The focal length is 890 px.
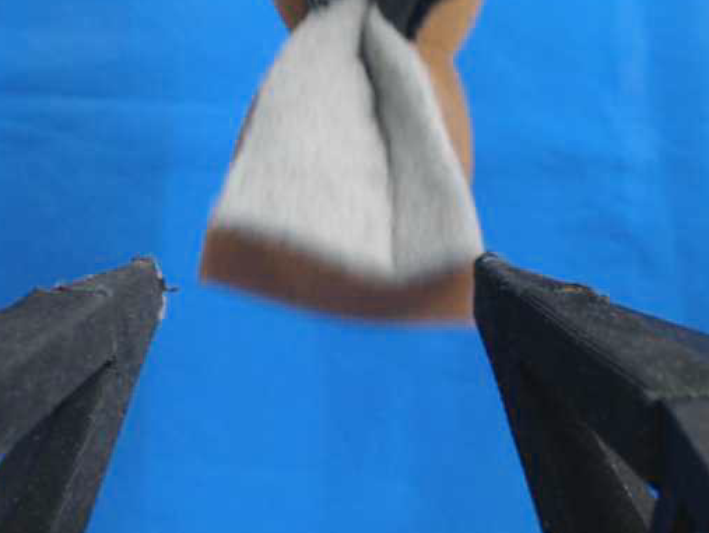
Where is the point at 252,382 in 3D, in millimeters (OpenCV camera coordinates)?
(-34, 39, 296)

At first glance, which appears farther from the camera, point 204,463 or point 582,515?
point 204,463

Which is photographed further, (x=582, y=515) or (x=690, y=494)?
(x=582, y=515)

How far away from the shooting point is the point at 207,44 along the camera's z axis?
34.1 centimetres

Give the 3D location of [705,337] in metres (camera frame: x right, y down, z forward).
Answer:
(0.045, 0.009, 0.116)

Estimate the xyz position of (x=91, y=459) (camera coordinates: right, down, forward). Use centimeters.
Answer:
(-4.0, 2.9, 13.4)

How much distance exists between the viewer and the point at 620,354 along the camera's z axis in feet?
0.356

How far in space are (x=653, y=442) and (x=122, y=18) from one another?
30.2cm

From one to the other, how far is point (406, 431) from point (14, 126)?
7.24 inches

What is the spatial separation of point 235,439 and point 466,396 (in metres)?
0.077

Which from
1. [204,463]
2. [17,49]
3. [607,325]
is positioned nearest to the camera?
[607,325]

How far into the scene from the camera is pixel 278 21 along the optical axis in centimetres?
34.5

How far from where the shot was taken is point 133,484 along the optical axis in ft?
0.936

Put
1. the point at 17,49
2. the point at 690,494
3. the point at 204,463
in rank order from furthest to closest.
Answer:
the point at 17,49
the point at 204,463
the point at 690,494

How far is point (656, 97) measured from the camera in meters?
0.332

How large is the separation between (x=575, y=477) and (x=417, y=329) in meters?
0.173

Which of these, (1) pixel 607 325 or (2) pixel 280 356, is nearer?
(1) pixel 607 325

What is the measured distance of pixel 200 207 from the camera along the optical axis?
0.319m

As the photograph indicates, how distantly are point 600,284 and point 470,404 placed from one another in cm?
6.2

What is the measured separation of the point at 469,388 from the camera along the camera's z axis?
29.6 centimetres

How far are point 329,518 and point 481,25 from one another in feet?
0.625

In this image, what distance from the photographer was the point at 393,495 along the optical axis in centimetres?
28.4

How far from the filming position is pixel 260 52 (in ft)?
1.116
